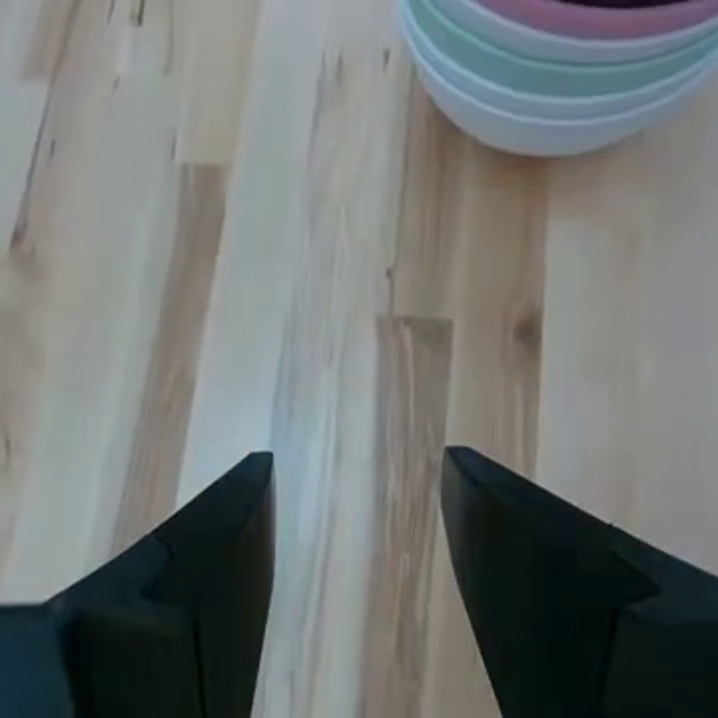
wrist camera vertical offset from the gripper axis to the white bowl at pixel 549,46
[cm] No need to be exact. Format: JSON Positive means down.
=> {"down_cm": -9}
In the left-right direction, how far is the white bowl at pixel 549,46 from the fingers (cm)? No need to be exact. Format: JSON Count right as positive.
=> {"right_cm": 8}
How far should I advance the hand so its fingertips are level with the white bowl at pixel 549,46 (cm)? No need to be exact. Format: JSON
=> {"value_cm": 17}
